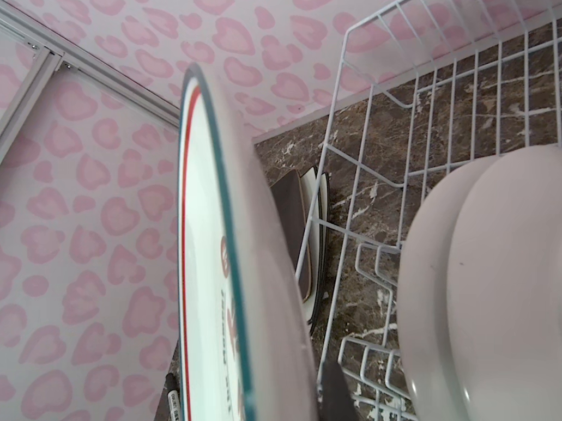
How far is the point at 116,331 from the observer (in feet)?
2.408

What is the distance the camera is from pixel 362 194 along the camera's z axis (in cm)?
49.3

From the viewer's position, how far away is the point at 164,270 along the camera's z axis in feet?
2.622

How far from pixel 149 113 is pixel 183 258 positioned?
663mm

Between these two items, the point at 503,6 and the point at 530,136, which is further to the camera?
the point at 503,6

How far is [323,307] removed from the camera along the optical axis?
481 mm

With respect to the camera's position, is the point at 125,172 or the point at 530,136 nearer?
the point at 530,136

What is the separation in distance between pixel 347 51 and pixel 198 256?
44.1cm

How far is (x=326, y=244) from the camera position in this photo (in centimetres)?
49.8

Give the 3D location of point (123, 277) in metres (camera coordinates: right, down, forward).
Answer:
(-0.306, 0.120, 0.747)

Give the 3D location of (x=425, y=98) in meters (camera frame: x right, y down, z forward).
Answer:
(0.192, -0.139, 0.466)

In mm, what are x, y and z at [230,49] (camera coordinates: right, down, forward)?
(-83, -253, 596)

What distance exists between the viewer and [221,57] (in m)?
0.620

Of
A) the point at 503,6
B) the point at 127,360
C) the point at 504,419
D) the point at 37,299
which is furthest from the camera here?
the point at 127,360

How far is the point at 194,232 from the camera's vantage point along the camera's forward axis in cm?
19.9

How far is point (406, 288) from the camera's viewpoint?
19.3 centimetres

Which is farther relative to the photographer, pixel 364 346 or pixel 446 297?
pixel 364 346

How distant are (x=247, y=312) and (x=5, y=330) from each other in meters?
0.731

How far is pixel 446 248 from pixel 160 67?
2.135ft

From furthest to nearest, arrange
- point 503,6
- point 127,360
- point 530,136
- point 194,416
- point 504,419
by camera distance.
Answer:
point 127,360 > point 503,6 > point 530,136 > point 194,416 > point 504,419

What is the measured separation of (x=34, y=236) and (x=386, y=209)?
0.598 m

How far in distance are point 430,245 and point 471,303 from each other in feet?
0.117

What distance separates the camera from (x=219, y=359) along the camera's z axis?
7.21 inches
